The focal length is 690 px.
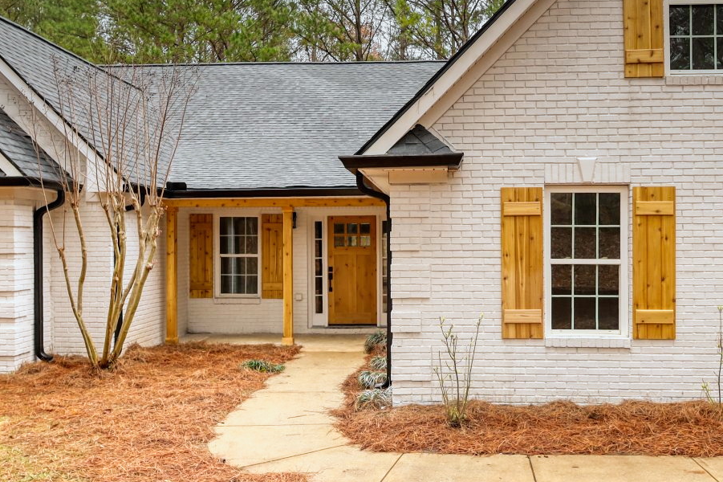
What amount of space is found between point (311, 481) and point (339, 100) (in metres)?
11.2

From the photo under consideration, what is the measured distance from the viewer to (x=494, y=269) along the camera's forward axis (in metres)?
7.67

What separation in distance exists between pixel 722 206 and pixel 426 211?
3246 millimetres

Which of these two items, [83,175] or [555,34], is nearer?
[555,34]

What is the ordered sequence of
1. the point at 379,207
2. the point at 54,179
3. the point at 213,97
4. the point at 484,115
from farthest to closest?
1. the point at 213,97
2. the point at 379,207
3. the point at 54,179
4. the point at 484,115

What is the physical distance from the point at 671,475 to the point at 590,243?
2.78 metres

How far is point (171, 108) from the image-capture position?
50.9 ft

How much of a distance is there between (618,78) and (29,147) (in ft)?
28.4

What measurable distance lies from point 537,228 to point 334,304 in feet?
23.9

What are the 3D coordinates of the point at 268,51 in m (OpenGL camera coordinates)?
(-3.12, 6.56, -24.22)

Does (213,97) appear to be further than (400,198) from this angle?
Yes

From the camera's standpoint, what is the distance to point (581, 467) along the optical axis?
6.03 meters

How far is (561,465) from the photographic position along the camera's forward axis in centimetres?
611

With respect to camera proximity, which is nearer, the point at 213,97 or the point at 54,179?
the point at 54,179

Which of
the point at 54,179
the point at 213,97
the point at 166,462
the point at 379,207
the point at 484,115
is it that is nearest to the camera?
the point at 166,462

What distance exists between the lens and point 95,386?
9.69 m

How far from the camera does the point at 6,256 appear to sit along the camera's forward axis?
10206 mm

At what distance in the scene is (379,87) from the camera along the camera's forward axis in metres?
16.4

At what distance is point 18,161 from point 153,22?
15.2 meters

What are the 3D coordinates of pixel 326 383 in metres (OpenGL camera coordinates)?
(-0.44, -1.96, -9.66)

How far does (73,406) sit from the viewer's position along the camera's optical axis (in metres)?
8.72

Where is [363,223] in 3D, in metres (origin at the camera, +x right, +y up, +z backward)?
(0.10, 0.36, -14.14)

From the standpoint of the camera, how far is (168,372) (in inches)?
418
